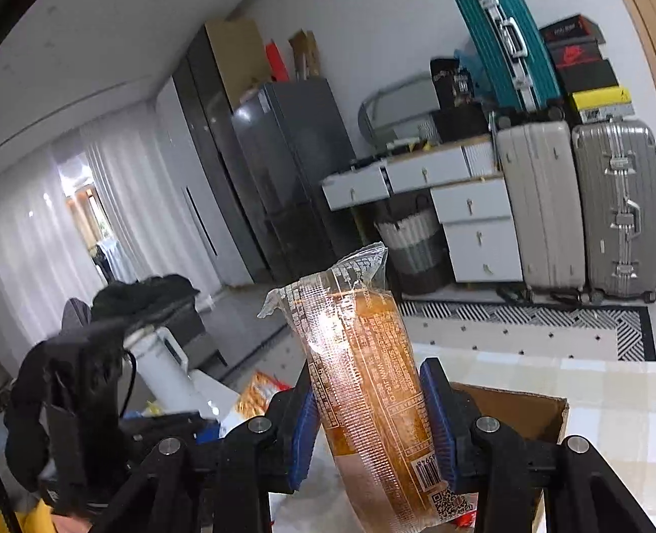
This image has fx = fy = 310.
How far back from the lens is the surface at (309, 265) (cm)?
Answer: 221.0
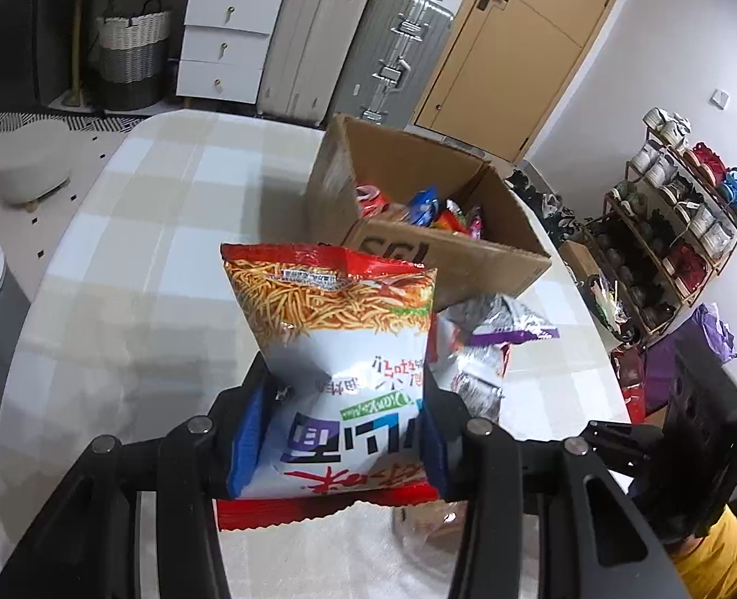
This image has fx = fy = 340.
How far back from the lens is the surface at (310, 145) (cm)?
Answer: 43.8
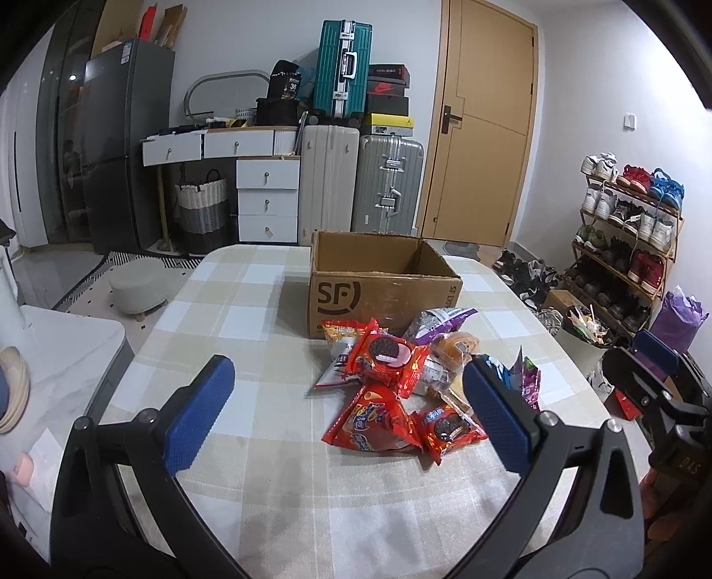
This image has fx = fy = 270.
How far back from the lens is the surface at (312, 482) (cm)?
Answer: 20.0
